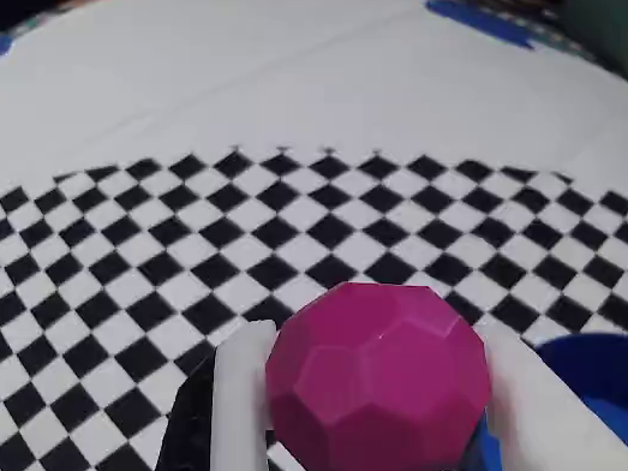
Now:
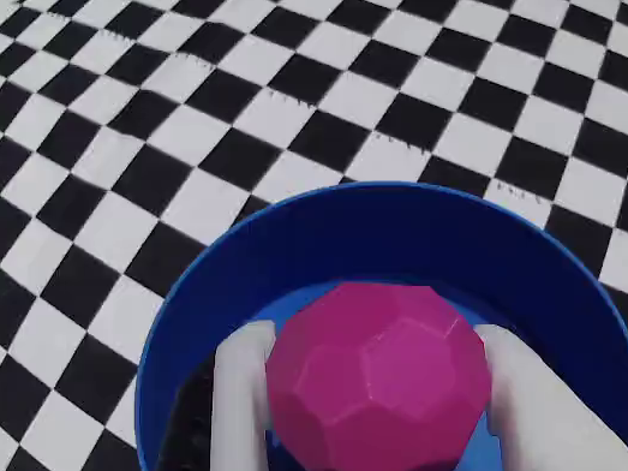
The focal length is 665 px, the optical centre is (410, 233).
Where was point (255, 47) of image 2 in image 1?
[522, 244]
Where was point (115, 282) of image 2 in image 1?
hidden
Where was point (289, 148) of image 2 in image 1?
[546, 314]
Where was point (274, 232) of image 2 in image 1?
[558, 353]
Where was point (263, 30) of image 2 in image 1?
[527, 233]
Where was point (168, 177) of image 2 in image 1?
[468, 315]
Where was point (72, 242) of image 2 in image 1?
hidden
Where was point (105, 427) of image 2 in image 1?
hidden
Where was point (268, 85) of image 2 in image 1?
[532, 272]
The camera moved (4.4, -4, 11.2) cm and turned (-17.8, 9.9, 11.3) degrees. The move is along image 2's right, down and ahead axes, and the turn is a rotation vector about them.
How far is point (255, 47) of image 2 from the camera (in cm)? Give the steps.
In image 1: (522, 244)
Lens distortion: too large to triangulate
Depth: about 21.6 cm
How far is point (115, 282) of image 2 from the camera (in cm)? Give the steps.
In image 1: hidden, so can't triangulate
Depth: about 16.4 cm
